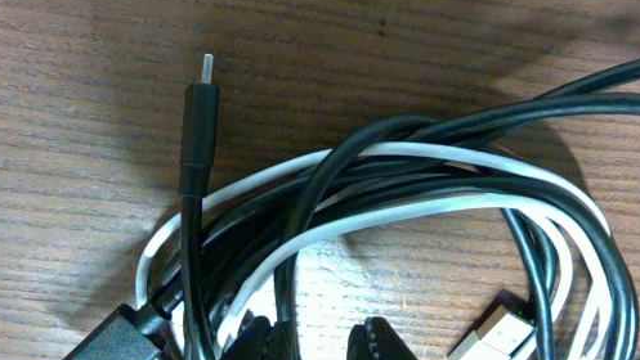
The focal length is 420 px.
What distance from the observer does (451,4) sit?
0.332 ft

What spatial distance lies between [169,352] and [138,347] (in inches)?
0.64

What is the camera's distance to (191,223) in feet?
0.313

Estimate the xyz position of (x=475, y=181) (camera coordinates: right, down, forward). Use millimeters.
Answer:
(37, 1, 100)

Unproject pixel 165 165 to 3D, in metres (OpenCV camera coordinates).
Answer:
(-0.039, -0.004, 0.104)

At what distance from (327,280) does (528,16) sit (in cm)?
8.6

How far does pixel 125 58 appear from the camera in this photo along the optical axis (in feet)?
0.318

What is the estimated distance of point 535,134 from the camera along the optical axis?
11.2 centimetres

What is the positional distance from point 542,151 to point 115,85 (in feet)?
0.364

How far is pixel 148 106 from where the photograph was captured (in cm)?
10.0

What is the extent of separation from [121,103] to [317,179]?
0.050 m

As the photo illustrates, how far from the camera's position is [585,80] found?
10.4 cm

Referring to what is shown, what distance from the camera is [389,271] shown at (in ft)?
0.391

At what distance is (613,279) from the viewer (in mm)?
109

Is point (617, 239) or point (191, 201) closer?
point (191, 201)

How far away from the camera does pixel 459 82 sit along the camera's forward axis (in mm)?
106

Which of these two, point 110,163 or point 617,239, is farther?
point 617,239

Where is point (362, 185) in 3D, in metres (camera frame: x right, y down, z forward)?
(0.010, 0.001, 0.101)

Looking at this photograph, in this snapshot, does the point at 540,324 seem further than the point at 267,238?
Yes

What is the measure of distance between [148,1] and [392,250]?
0.285ft

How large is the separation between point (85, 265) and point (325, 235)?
0.214 ft
